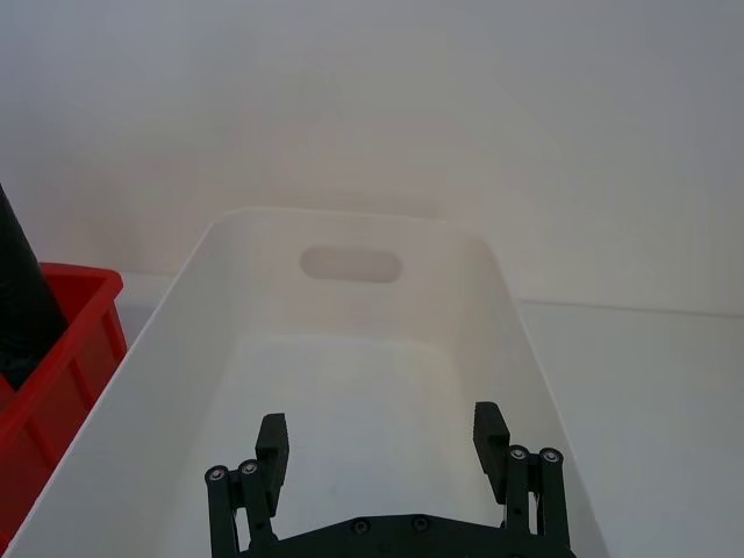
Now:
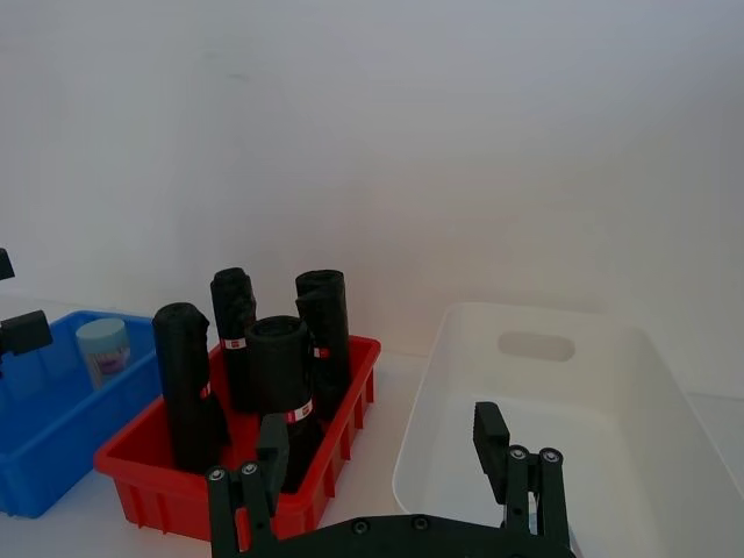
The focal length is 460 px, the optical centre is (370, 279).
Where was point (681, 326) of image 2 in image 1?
[530, 226]
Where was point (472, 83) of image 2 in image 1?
out of view
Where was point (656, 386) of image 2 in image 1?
[494, 324]
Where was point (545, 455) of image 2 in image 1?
on the gripper
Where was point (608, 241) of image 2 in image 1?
[448, 113]
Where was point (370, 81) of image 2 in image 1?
out of view
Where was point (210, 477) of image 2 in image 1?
on the gripper
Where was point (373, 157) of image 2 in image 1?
out of view
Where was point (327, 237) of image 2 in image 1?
[27, 103]
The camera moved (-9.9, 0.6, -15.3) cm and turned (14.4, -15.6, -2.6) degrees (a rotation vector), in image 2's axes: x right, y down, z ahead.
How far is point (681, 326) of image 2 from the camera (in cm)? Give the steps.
Match in image 1: (530, 226)
Lens distortion: small
Without the rotation = (530, 226) rotated by (-14.4, 15.6, 2.6) degrees = (691, 355)
Shift in y = 355 - 326 = 29 px
Pixels from centre = 355 - 279 = 76 px
Depth = (focal length * move down - pixels from centre * move ahead) / shift = (460 * 0.6 - 76 * (-15.3)) / 29 = (276 - (-1162.8)) / 29 = 1438.8 / 29 = 49.6 cm
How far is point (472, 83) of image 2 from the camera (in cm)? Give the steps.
Match in image 1: out of view, so can't triangulate
Estimated depth ~ 46.8 cm
